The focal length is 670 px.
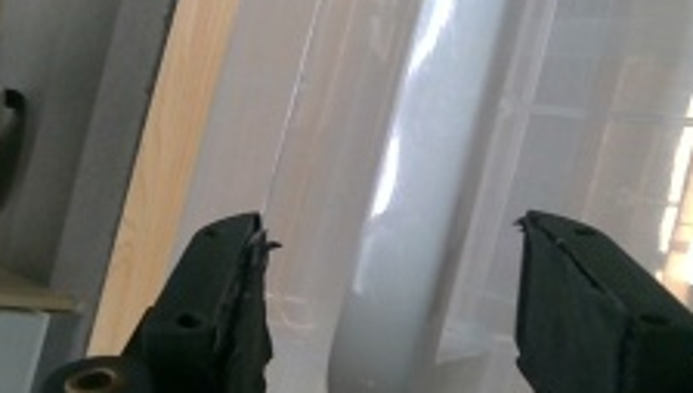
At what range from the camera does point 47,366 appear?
1.445 metres

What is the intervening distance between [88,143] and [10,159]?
1.140 feet

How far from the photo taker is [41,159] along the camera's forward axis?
1.695 meters

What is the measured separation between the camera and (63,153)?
1.644 meters

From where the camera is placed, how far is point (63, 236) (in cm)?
158.0

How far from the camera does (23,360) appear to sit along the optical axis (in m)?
1.401

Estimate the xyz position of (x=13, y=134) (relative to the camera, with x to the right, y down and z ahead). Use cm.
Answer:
(-90.1, -16.8, 179.5)

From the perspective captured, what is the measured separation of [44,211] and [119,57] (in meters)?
0.428

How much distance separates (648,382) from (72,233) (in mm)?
1634

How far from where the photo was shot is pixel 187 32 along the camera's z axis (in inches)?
19.48

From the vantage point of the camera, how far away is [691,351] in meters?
0.076

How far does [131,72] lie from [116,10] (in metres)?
0.195

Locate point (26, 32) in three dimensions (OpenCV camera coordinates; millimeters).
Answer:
(-892, -456, 1859)

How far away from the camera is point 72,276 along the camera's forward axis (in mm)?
1529

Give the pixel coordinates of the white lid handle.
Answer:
(413, 202)
